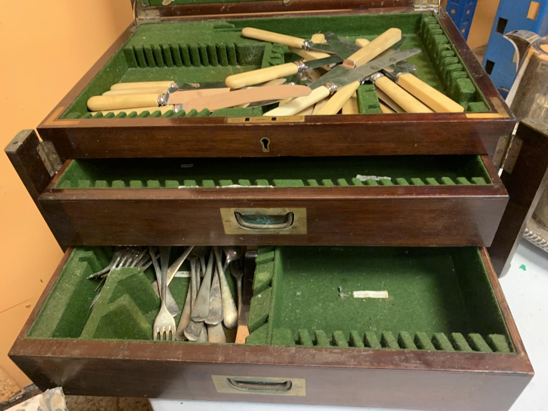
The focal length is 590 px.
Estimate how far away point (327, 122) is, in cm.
56.0
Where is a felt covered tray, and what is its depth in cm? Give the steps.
Position in the image: (273, 200)
Endpoints: (37, 200), (507, 200)
Span in the image = 507 - 37 = 470 px
Real span ≈ 45.4 cm
Distance from the camera = focal length · real span / span in the image = 590 · 45.4 / 470 = 57.0 cm
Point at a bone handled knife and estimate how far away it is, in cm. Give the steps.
Position in the image: (148, 99)
Endpoints: (87, 105), (229, 90)
Span in the image = √((229 - 87)² + (105 - 90)²) = 143 px
Real span ≈ 15.4 cm
Distance from the camera = focal length · real span / span in the image = 590 · 15.4 / 143 = 63.5 cm
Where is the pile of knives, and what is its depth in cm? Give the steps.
Position in the image: (309, 87)
Endpoints: (87, 101), (457, 104)
Span in the image = √((457 - 87)² + (104 - 101)²) = 370 px
Real span ≈ 40.3 cm
Distance from the camera = focal length · real span / span in the image = 590 · 40.3 / 370 = 64.3 cm
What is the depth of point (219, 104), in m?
0.62
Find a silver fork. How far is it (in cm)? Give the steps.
Position in the image: (164, 312)
Endpoints: (163, 246), (164, 338)
Span in the image = √((164 - 163)² + (338 - 246)²) = 92 px
Real span ≈ 9.7 cm
Distance from the camera = focal length · real span / span in the image = 590 · 9.7 / 92 = 62.2 cm
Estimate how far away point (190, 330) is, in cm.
60.8
